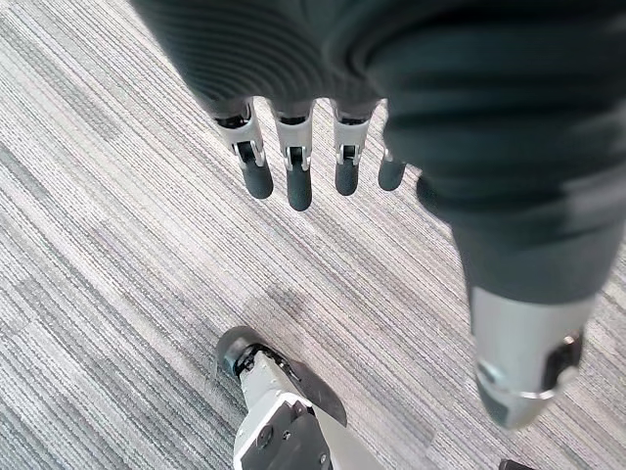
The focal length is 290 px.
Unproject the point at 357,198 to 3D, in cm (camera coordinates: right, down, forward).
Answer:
(5.8, -7.2, 47.4)

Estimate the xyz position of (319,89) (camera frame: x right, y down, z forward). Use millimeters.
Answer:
(-1, -40, 76)

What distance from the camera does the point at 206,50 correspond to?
6.5cm

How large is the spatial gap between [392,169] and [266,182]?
67mm

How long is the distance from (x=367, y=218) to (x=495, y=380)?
1.343 feet

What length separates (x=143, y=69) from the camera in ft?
1.569

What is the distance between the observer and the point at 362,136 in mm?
144

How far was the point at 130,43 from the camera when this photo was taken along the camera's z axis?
0.484 m

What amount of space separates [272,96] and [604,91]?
0.069 meters

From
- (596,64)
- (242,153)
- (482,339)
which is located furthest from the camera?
(242,153)

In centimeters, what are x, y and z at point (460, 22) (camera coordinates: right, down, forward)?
(1.9, -3.0, 4.1)

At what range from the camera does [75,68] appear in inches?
17.97

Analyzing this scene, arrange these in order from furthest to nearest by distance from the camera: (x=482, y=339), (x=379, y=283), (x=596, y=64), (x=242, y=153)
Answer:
(x=379, y=283)
(x=242, y=153)
(x=482, y=339)
(x=596, y=64)

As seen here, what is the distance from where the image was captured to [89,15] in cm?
48.0

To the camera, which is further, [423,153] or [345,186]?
[345,186]

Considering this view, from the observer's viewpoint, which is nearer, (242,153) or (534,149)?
(534,149)

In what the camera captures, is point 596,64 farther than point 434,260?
No

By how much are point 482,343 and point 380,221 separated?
413 mm

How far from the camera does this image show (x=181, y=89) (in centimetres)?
48.4

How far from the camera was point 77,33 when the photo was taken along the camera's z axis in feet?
1.535

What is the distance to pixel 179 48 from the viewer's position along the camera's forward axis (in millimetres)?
65

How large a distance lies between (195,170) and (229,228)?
108 millimetres

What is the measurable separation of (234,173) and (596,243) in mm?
467
